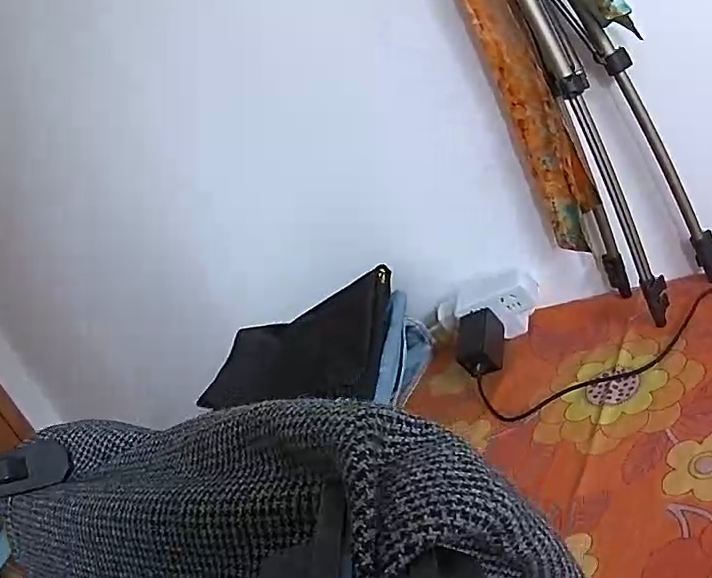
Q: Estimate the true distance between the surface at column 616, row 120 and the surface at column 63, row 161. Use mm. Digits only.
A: 968
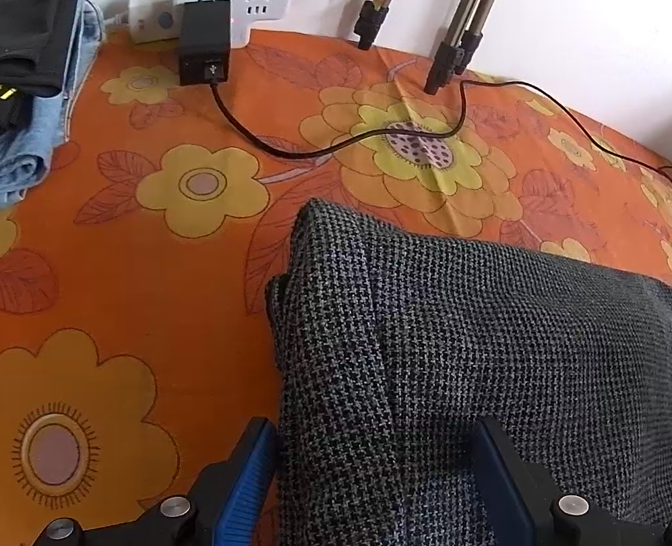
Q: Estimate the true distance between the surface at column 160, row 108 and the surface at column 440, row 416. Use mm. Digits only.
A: 269
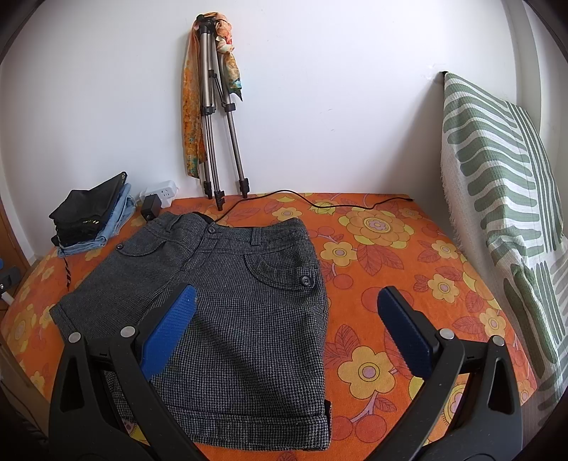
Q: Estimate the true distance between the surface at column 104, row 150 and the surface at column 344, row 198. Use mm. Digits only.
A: 806
